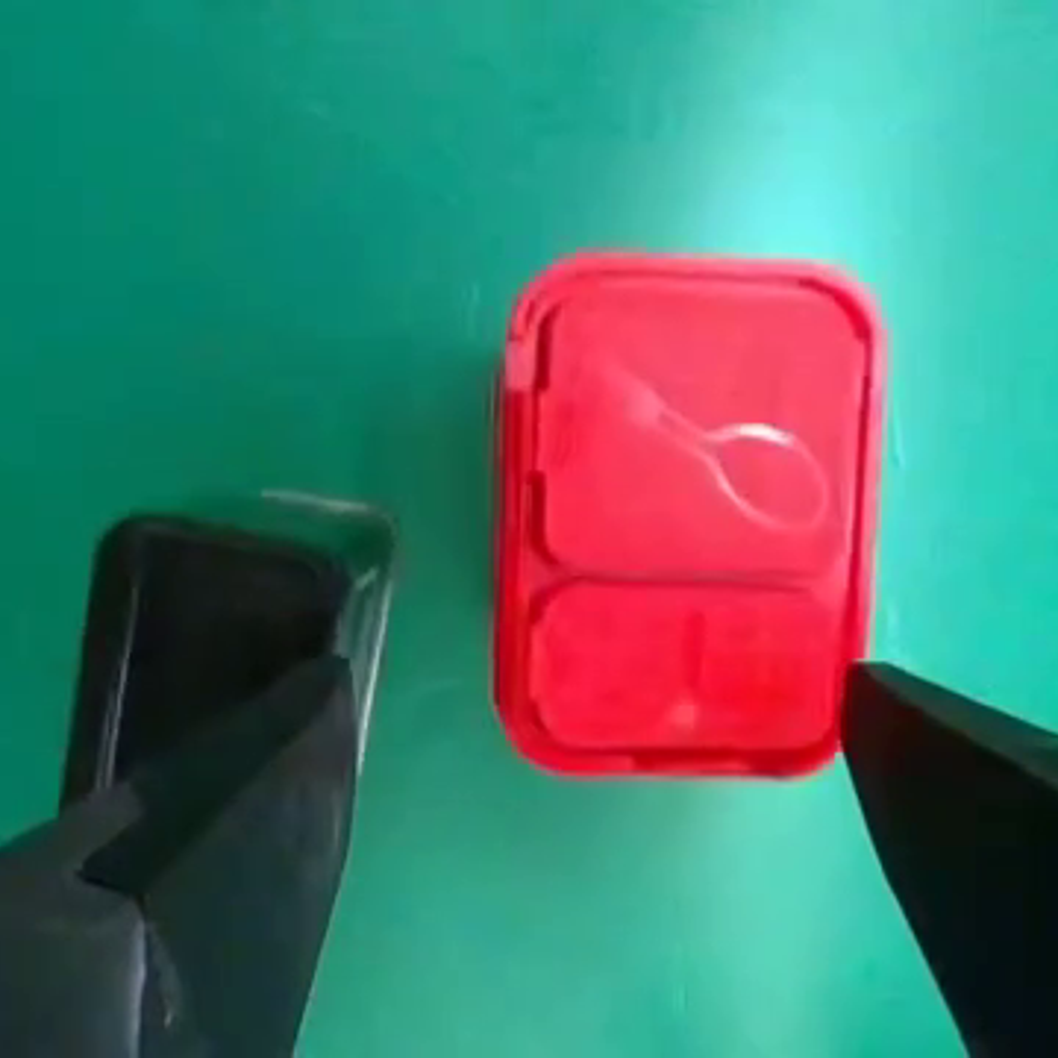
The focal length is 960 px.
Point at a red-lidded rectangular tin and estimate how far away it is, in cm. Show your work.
Position in the image: (689, 512)
Opposite edges: (673, 778), (694, 261)
Apparent size = sqrt((694 - 673)^2 + (778 - 261)^2) = 517 px
True size ≈ 6.1 cm
Distance = focal length * true size / apparent size = 960 * 6.1 / 517 = 11.3 cm
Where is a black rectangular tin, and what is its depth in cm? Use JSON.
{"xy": [218, 630], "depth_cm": 11.3}
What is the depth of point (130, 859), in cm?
6.2
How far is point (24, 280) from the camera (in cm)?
18.8
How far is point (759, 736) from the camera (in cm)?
11.4
